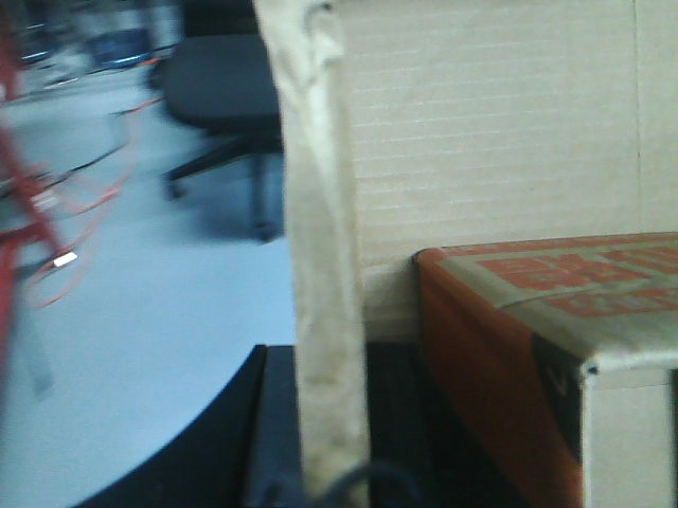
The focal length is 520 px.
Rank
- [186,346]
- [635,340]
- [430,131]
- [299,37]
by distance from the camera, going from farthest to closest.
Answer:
[186,346] → [430,131] → [635,340] → [299,37]

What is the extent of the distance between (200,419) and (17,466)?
1.273 meters

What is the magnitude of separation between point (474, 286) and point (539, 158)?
0.122 m

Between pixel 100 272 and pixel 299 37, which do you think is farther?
pixel 100 272

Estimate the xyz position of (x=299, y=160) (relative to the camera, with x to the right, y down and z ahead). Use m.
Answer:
(-0.004, -0.009, 0.069)

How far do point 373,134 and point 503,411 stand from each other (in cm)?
13.5

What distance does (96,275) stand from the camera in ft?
4.498

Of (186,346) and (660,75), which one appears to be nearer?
(660,75)

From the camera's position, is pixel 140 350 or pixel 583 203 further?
pixel 140 350

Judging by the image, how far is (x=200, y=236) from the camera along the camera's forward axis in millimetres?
1414

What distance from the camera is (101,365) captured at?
1.216 meters

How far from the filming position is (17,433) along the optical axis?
1.137m

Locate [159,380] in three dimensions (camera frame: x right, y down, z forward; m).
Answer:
(-0.374, 0.333, 1.179)

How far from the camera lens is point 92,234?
4.811 feet

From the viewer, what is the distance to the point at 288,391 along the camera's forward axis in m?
0.089

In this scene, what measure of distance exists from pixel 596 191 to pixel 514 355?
0.161m

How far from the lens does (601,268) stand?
0.577ft

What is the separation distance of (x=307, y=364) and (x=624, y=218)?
0.233 metres

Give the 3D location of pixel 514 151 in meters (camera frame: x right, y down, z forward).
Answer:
(0.088, -0.037, 0.247)

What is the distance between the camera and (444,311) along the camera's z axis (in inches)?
7.22

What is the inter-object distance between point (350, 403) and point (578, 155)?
0.222 m

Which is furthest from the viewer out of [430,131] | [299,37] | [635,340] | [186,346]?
[186,346]

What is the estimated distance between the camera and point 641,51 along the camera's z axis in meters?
0.247
